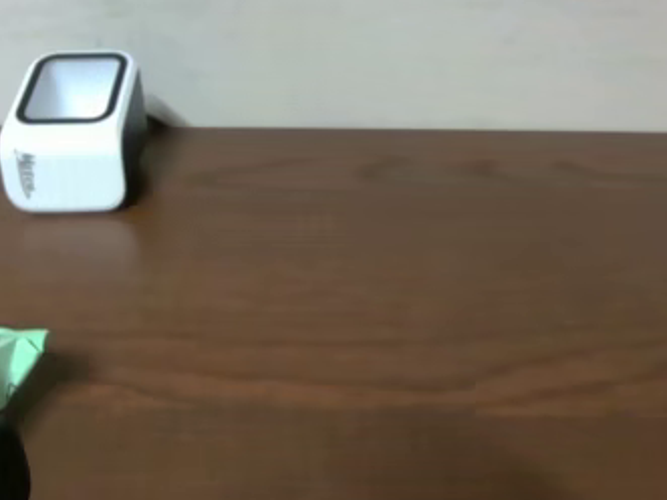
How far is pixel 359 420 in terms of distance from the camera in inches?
12.36

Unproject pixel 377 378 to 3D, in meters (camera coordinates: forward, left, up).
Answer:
(0.337, -0.023, -0.065)

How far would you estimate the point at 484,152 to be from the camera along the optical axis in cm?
56.5

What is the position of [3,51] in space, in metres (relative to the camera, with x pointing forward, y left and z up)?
(0.586, 0.298, 0.179)

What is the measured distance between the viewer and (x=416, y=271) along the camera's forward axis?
1.370 ft

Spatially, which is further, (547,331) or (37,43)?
(37,43)

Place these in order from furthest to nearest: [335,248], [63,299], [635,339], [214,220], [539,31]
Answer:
[539,31], [214,220], [335,248], [63,299], [635,339]

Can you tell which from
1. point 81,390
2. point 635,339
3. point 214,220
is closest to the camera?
point 81,390

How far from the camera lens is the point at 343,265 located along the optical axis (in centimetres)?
42.3

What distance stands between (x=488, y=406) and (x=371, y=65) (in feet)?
1.167

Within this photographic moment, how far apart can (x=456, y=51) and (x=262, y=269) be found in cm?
28.4

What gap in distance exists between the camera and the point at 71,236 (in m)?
0.456

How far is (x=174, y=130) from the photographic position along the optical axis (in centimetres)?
61.3

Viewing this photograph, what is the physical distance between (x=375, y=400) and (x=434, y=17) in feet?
1.192

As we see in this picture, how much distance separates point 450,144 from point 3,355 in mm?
407

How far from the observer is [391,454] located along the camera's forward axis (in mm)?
297

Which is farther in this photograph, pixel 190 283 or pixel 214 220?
pixel 214 220

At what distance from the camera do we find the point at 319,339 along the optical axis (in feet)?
1.188

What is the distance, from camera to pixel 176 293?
15.74 inches

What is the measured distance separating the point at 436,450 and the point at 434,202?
23.4cm

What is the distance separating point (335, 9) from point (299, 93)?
0.273ft

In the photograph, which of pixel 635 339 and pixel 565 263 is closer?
pixel 635 339

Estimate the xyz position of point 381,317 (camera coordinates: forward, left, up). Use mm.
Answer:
(379, -28, -39)
